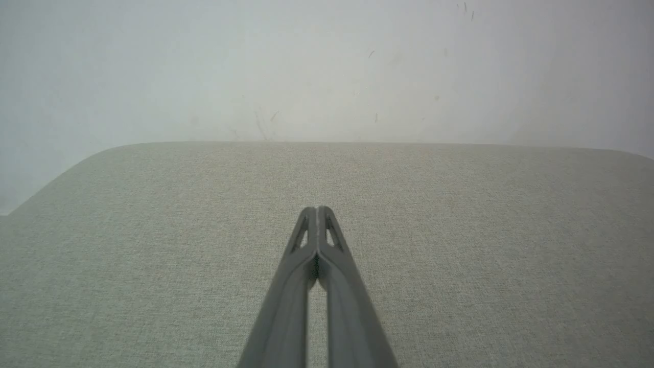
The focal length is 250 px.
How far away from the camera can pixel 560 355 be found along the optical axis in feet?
0.508

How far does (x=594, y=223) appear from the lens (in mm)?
248

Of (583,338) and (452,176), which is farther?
(452,176)

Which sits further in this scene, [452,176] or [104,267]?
[452,176]

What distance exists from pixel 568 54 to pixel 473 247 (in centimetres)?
55.5

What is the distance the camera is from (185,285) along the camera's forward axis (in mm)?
194

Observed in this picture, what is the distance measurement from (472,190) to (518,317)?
0.151m

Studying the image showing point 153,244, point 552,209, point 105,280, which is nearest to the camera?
point 105,280

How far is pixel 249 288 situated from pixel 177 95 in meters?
0.497

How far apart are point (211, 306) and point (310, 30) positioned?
0.476 metres

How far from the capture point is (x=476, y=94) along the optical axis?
53.7cm

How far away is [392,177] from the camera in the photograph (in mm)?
321

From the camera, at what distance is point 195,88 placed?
20.63 inches

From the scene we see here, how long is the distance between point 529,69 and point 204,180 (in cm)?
65.3

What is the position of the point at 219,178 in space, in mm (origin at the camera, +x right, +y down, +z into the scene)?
(-135, 1, 322)

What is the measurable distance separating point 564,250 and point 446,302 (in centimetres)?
13.5

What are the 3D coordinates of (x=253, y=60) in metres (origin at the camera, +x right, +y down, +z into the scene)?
(-0.143, -0.233, 0.497)

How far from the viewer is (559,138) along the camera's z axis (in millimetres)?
589

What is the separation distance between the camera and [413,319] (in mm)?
177

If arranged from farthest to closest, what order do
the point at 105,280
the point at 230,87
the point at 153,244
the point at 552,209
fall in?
the point at 230,87 → the point at 552,209 → the point at 153,244 → the point at 105,280

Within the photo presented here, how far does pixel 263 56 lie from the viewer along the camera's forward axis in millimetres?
494

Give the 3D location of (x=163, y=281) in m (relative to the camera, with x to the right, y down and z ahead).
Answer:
(-0.129, 0.083, 0.197)
